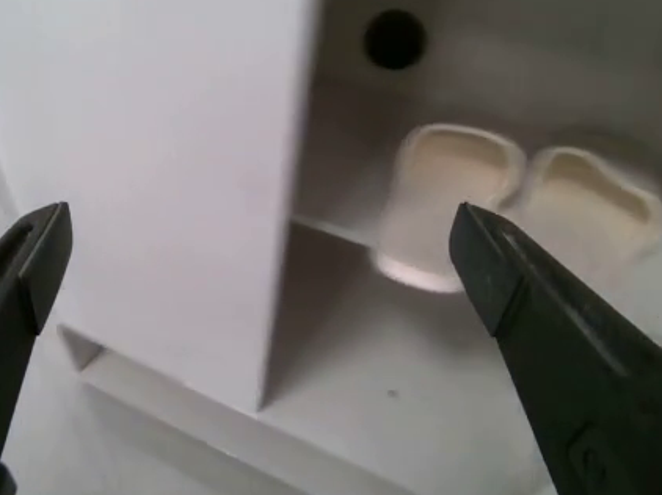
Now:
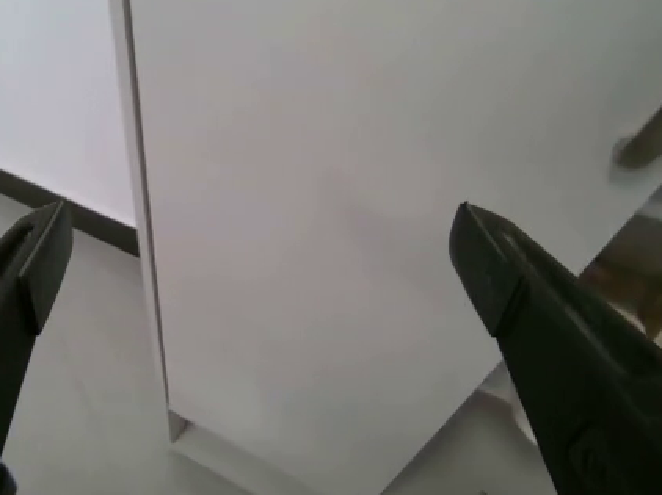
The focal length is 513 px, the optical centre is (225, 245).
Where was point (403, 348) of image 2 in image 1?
[205, 139]
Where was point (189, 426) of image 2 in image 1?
[101, 353]
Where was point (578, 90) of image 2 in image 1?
out of view
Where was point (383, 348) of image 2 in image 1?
[188, 147]
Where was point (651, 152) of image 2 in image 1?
out of view
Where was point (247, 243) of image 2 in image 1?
[20, 29]
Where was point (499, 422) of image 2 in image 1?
[418, 320]
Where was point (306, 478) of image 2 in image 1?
[198, 383]
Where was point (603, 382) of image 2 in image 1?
on the gripper
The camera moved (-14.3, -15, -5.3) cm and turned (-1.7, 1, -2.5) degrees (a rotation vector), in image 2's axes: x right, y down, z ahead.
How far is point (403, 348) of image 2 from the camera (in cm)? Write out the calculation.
Same point in image 1: (205, 139)
Lens distortion: small
Corrected for the turn = (205, 139) rotated by (1.7, -1, 2.5) degrees = (201, 122)
Disparity in y = 122 − 348 = -226 px
Pixels from centre = 122 − 245 = -123 px
Depth = (focal length × move down − pixels from centre × move ahead) / disparity = (513 × (-15) − (-123) × (-5.3)) / (-226) = (-7695 − 651.9) / (-226) = -8346.9 / (-226) = 36.9 cm
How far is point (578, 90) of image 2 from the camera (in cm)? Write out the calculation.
Same point in image 1: out of view, so can't triangulate
Depth ≈ 20.8 cm
